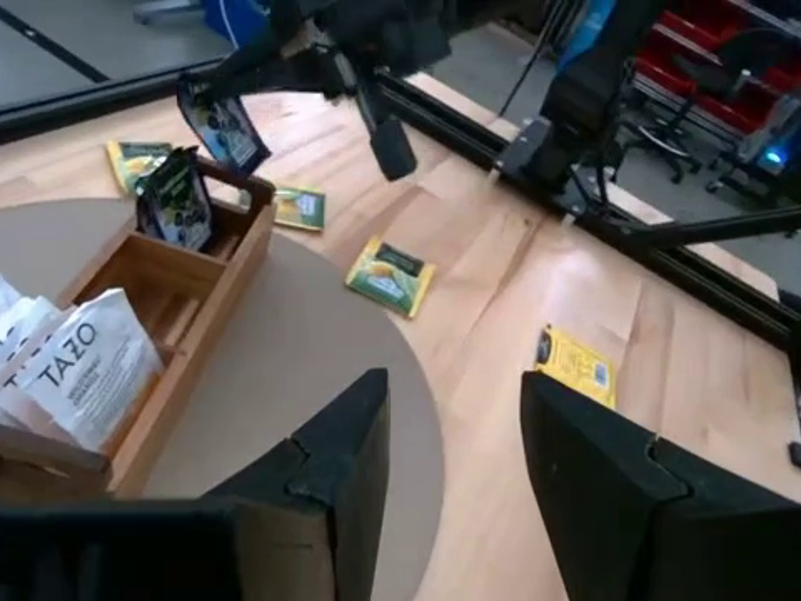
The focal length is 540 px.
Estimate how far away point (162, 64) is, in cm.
223.5
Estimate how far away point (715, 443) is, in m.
0.480
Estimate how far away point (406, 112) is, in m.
0.698
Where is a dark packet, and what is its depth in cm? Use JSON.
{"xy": [216, 116], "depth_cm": 31.9}
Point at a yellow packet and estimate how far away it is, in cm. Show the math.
Position in the image: (568, 359)
Edge pixels: (540, 345), (613, 385)
Span in pixels = √((613 − 540)² + (385 − 345)²) = 83 px
True span ≈ 7.5 cm
Distance from the camera = focal length × true span ÷ span in pixels = 540 × 7.5 ÷ 83 = 48.8 cm
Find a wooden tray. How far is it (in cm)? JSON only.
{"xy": [0, 464], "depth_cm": 23.2}
